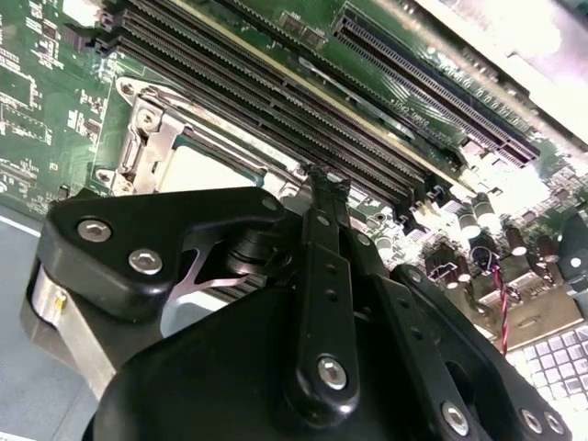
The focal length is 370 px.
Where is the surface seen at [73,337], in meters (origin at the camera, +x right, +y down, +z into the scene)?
(-0.043, 0.024, 0.071)

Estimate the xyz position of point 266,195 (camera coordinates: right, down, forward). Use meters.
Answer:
(-0.008, -0.008, 0.118)

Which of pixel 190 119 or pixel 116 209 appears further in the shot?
pixel 190 119

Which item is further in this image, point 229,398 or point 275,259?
point 275,259

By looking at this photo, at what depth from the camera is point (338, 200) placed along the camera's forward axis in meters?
0.144

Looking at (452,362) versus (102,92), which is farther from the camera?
(102,92)

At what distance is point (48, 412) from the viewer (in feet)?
0.553

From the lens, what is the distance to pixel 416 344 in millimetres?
77

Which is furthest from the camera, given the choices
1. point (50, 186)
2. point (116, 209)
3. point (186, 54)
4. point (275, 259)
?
point (50, 186)

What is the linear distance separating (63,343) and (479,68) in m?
0.146

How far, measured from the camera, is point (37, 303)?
77 millimetres

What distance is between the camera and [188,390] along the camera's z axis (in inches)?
2.21

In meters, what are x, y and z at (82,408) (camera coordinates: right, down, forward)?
(-0.103, 0.093, 0.176)

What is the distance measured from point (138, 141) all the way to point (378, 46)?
107 mm

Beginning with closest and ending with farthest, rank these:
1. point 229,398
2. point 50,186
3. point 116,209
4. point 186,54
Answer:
point 229,398 → point 116,209 → point 186,54 → point 50,186

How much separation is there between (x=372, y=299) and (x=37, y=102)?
16.6cm

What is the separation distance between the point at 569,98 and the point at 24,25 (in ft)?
0.575

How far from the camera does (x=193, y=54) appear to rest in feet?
0.433

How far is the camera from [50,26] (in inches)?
5.34

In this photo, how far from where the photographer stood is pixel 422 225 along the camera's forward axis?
15.4 centimetres

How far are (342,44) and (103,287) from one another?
0.107 m

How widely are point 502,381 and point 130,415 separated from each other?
0.078 m

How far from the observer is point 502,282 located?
16.2 centimetres
